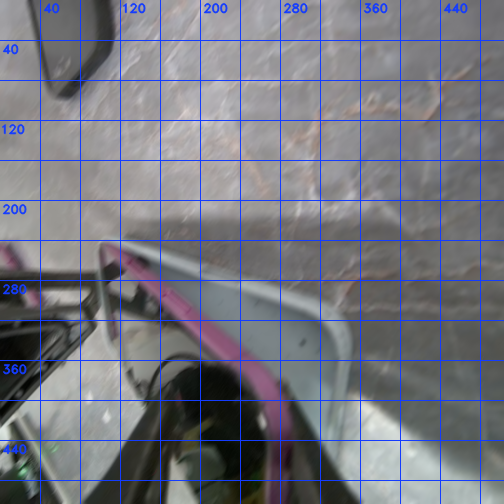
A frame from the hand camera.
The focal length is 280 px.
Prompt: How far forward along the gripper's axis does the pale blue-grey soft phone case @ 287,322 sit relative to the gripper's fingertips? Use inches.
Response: around 0.8 inches

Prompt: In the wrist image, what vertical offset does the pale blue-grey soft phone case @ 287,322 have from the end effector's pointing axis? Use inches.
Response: up 0.5 inches

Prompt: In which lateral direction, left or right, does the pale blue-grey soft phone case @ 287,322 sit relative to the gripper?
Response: right

